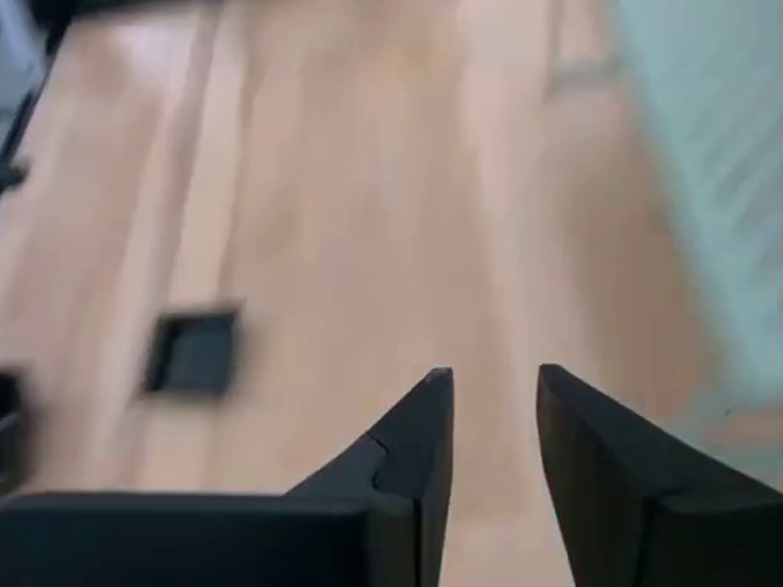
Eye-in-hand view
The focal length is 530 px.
**Question:** gripper pushed 10 centimeters where it points... still short of the small square black plate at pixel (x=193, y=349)?
**Answer:** Yes

**Question:** Test item: indicate whether the small square black plate is located left or right of the gripper.
**Answer:** left

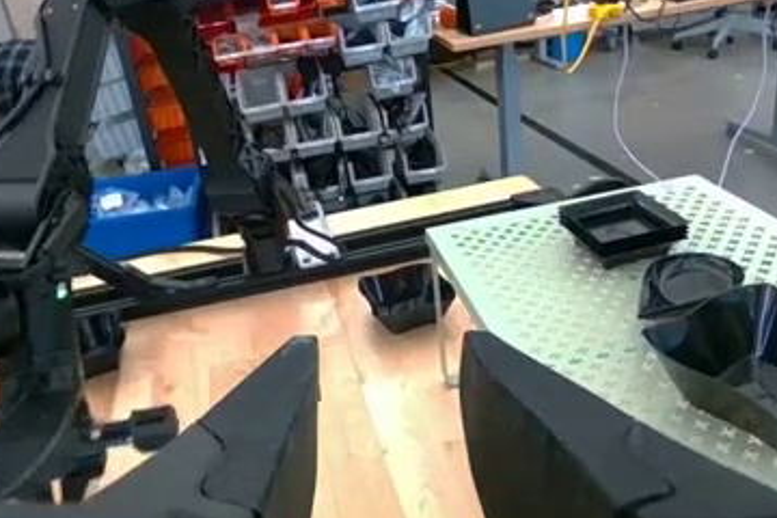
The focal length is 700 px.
**Question:** gripper pushed 10 centimeters where it points... still short of the black curved-rim square dish at pixel (x=775, y=363)?
**Answer:** Yes

**Question:** Test item: indicate whether the black curved-rim square dish at pixel (x=775, y=363) is located left or right of the gripper.
**Answer:** right

